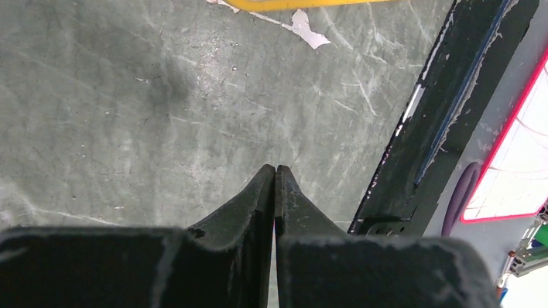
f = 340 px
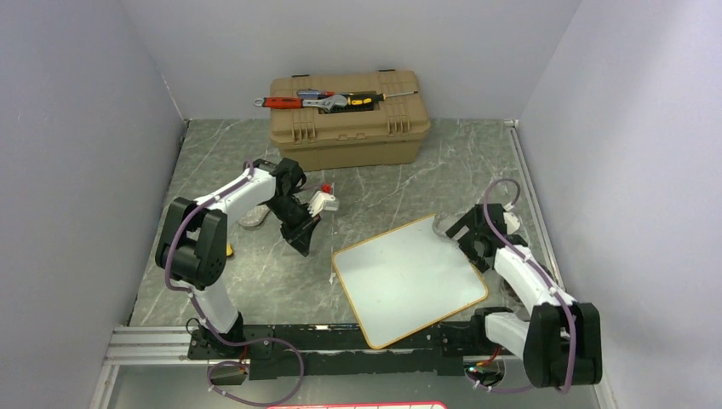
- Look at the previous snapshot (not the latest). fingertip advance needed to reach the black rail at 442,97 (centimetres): 13
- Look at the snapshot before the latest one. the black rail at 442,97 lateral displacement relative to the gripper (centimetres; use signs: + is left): -14
